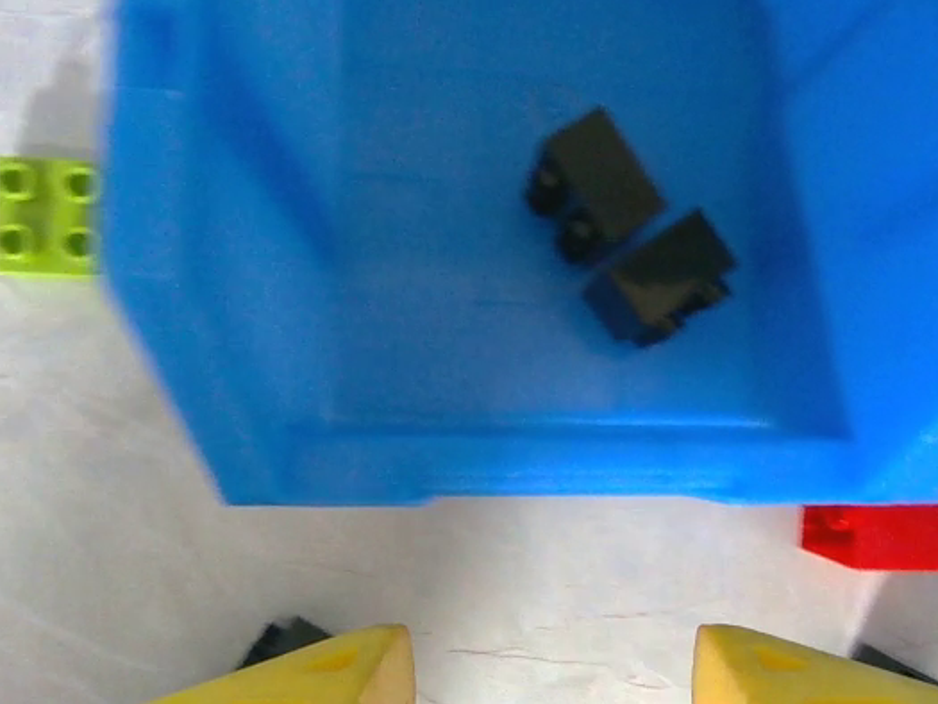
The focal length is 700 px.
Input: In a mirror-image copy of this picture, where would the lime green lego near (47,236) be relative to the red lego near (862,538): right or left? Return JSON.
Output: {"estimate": "right"}
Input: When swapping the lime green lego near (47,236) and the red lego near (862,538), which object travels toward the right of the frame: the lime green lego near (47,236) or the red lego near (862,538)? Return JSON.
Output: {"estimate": "the lime green lego"}
